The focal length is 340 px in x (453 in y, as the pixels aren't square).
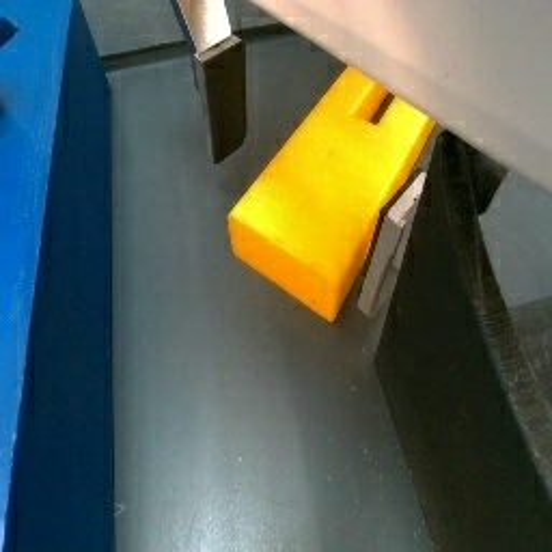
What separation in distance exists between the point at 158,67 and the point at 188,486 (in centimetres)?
22.0

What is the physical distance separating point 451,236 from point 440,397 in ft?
0.106

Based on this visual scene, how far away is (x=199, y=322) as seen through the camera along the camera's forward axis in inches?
5.56

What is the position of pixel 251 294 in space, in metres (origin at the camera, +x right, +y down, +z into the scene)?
(-0.008, 0.005, 0.147)

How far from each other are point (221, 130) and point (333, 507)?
0.405 ft

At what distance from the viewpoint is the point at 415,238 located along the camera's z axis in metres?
0.085

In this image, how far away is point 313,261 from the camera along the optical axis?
0.413 feet

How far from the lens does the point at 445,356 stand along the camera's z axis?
0.259 feet

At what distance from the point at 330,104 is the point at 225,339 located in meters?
0.104

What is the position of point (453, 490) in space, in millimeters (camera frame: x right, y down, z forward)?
(47, 40, 84)

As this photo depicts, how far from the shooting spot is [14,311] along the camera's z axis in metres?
0.087

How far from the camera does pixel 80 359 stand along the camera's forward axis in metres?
0.108

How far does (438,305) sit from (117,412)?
0.112 metres

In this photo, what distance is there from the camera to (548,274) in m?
0.142

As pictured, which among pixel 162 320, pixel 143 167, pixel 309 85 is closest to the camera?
pixel 162 320

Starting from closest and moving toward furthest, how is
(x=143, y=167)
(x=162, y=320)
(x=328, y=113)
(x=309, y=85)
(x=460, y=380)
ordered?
(x=460, y=380) < (x=162, y=320) < (x=328, y=113) < (x=143, y=167) < (x=309, y=85)

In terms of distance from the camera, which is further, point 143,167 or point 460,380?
point 143,167

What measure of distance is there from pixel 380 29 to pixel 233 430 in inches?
3.94

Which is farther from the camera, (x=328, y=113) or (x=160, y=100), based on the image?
(x=160, y=100)

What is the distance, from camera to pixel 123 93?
23.1 centimetres

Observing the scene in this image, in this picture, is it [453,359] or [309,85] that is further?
[309,85]

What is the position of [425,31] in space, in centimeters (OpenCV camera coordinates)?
(2.9, -3.4, 6.1)

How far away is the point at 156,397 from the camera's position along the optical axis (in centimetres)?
12.7
